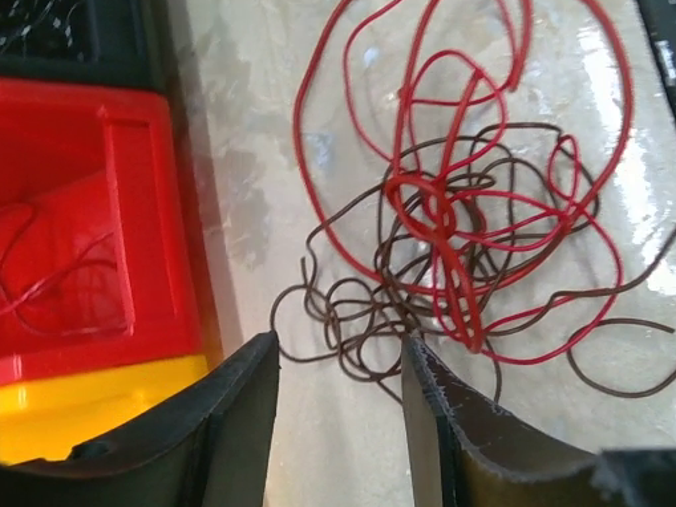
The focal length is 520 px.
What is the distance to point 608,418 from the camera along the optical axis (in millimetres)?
184

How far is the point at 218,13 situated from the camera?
0.273m

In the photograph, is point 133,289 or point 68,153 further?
point 68,153

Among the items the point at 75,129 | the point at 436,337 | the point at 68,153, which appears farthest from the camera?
the point at 68,153

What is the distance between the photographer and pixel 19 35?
12.16 inches

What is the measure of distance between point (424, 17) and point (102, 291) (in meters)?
0.209

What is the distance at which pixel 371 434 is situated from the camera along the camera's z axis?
8.58 inches

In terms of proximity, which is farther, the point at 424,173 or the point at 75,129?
the point at 75,129

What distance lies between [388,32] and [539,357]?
0.511 ft

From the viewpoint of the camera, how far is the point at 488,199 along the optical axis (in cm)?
20.9

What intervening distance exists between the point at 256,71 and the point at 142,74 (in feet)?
0.174

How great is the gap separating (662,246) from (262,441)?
0.158m

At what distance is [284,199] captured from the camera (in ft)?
0.808

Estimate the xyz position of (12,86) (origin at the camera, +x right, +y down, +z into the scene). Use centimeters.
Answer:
(-13.1, -6.7, 21.6)

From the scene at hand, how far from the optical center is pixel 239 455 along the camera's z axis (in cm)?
9.8

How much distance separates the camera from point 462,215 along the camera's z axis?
211 mm

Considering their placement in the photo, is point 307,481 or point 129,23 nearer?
point 307,481

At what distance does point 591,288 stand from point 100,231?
0.801ft

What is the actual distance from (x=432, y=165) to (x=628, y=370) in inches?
4.38

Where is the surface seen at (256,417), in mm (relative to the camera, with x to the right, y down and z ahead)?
(-18, 36, 113)

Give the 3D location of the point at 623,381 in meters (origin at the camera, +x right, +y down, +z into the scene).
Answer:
(0.105, 0.047, 0.183)

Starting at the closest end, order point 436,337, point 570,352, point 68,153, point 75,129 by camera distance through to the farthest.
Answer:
point 570,352 < point 436,337 < point 75,129 < point 68,153

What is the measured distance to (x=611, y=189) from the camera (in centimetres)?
19.2
